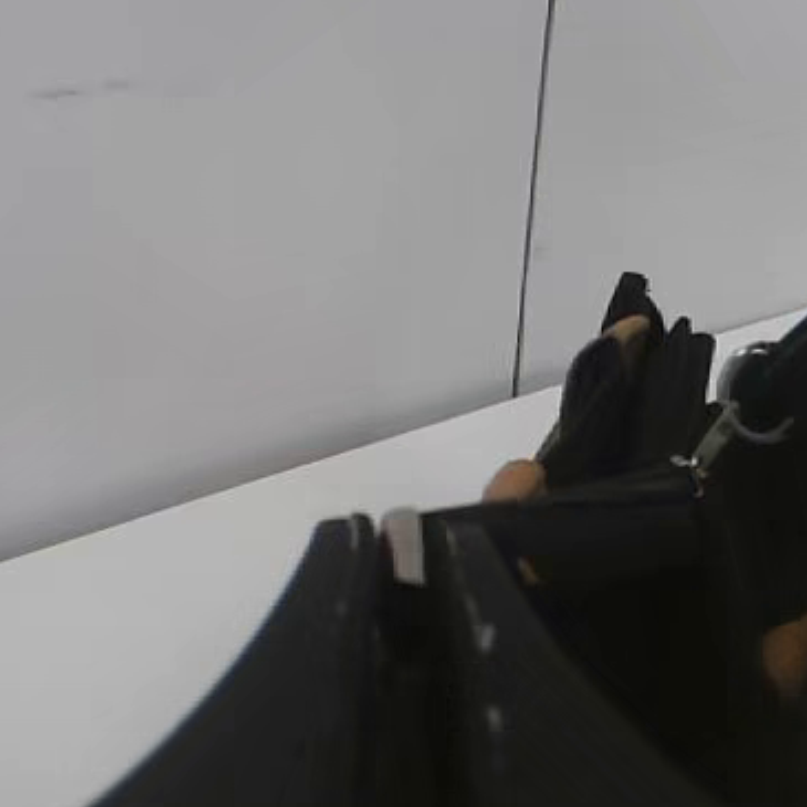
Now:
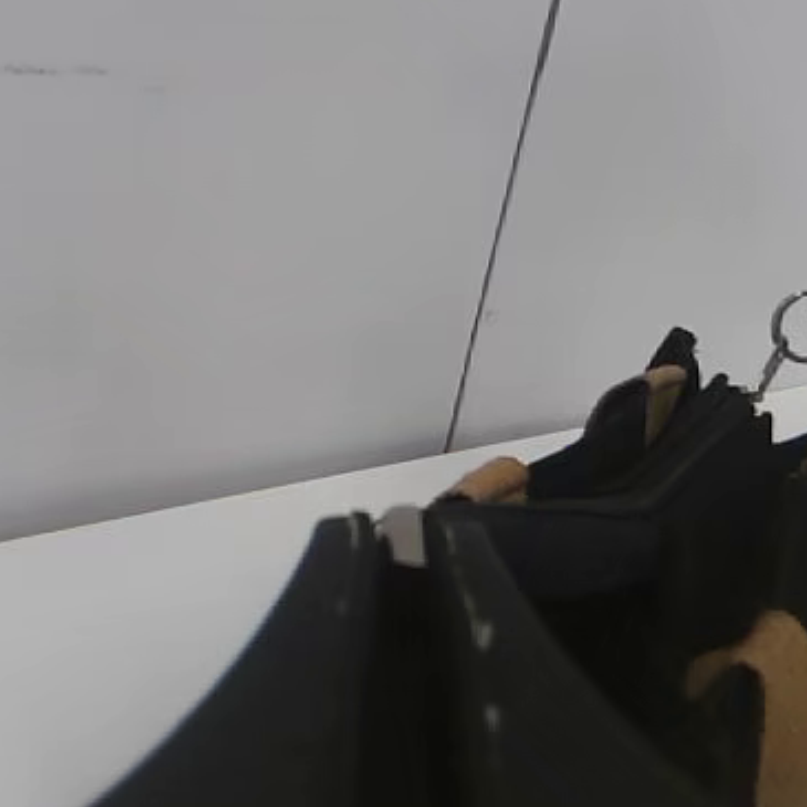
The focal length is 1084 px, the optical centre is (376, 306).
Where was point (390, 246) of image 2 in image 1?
[427, 204]
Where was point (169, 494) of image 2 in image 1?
[251, 464]
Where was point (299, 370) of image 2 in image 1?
[357, 333]
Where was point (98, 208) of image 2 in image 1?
[142, 208]
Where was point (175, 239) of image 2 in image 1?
[219, 227]
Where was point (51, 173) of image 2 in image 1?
[94, 181]
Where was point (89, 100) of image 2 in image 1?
[118, 108]
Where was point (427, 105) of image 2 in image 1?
[444, 62]
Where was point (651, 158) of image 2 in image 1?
[679, 79]
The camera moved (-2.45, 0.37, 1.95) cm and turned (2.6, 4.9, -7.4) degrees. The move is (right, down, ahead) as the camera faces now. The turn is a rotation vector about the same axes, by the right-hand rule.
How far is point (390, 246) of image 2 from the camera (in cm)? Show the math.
In image 1: (427, 204)
Lens distortion: small
Corrected for the turn = (427, 204) rotated by (-2.6, -4.9, 7.4) degrees = (344, 255)
Disparity in x = 344 - 390 = -46 px
Pixels from centre = 344 - 376 = -32 px
Depth = (focal length * move right - pixels from centre * move ahead) / disparity = (1084 * (-2.45) - (-32) * 1.95) / (-46) = (-2655.8 - (-62.4)) / (-46) = -2593.4 / (-46) = 56.4 cm
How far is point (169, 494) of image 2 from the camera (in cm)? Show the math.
In image 1: (251, 464)
Lens distortion: small
Corrected for the turn = (251, 464) rotated by (-2.6, -4.9, 7.4) degrees = (132, 493)
Disparity in x = 132 - 169 = -37 px
Pixels from centre = 132 - 376 = -244 px
Depth = (focal length * move right - pixels from centre * move ahead) / disparity = (1084 * (-2.45) - (-244) * 1.95) / (-37) = (-2655.8 - (-475.8)) / (-37) = -2180 / (-37) = 58.9 cm
